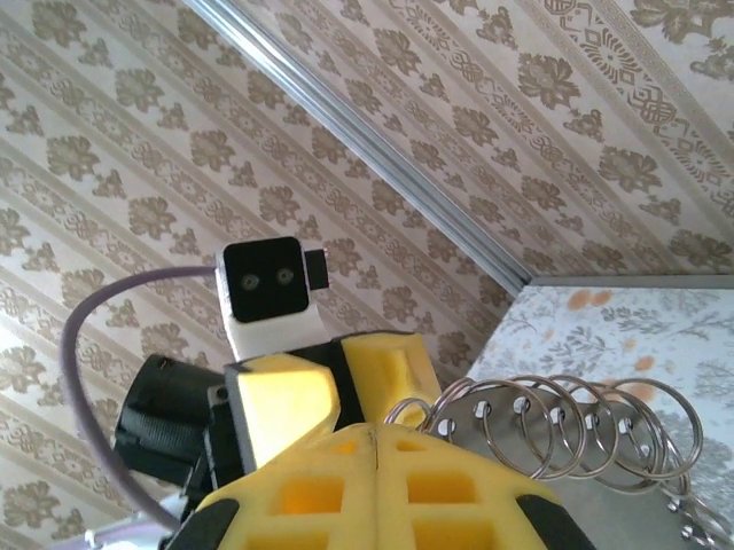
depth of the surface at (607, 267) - 66.8 centimetres
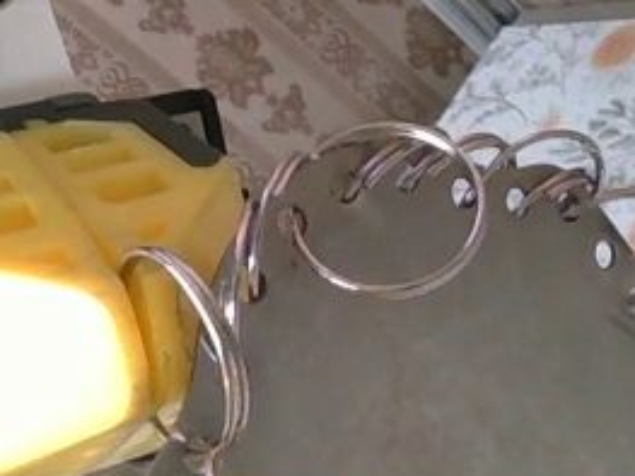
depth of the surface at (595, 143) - 57.9 centimetres
